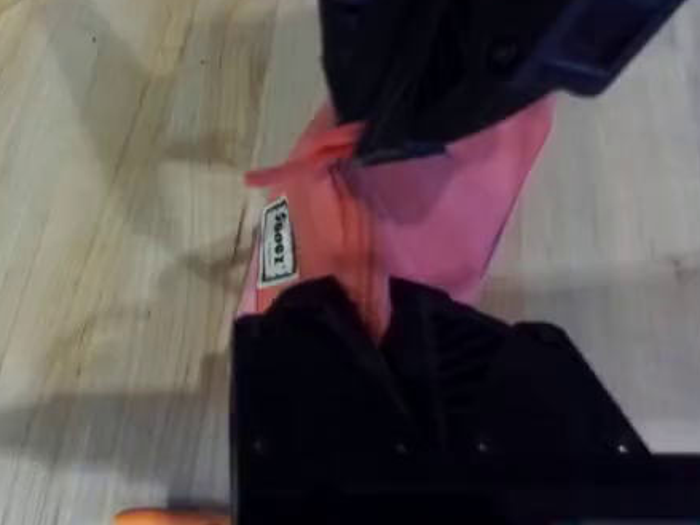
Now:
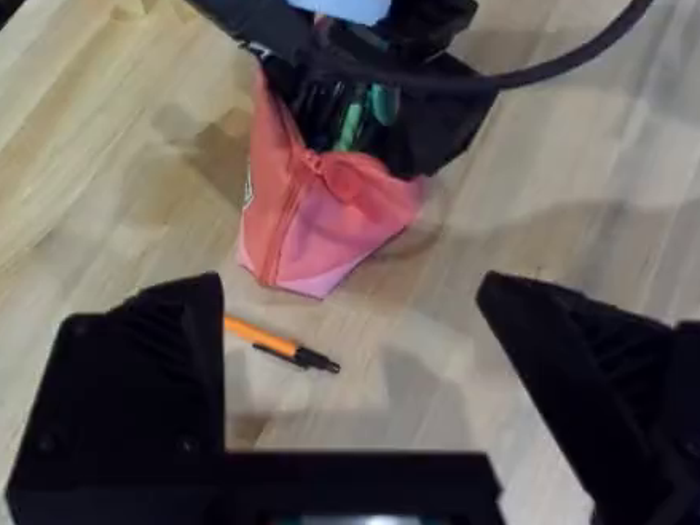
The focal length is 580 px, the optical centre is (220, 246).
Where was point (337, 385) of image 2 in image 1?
out of view
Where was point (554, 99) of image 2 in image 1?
hidden
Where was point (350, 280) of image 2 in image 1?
hidden
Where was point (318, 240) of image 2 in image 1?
hidden
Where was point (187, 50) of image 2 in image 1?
[14, 59]
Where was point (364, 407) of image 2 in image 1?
out of view
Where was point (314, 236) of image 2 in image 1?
hidden
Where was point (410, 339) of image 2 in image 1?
hidden
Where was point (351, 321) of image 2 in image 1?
hidden
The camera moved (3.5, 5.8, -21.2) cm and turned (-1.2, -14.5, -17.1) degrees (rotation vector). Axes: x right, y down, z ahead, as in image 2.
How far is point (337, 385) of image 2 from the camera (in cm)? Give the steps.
In image 1: out of view, so can't triangulate
Depth ≈ 41.7 cm
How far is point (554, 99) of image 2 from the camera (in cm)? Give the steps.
In image 1: hidden, so can't triangulate
Depth ≈ 48.1 cm
